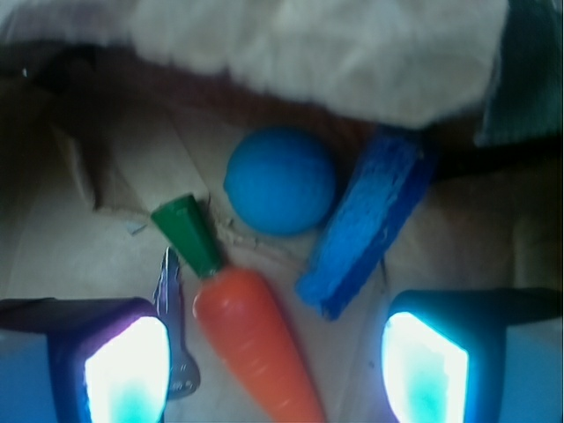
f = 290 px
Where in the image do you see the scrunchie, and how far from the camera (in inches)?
I'd need a view that shows the scrunchie, and this one doesn't.

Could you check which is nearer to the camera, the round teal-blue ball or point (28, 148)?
The round teal-blue ball

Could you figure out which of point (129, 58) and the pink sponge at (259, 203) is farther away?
This photo doesn't show any pink sponge.

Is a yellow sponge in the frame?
No

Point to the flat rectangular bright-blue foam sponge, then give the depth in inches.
(366, 221), 3.9 in

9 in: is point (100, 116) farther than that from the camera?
No

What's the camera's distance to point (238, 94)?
About 5.3 in

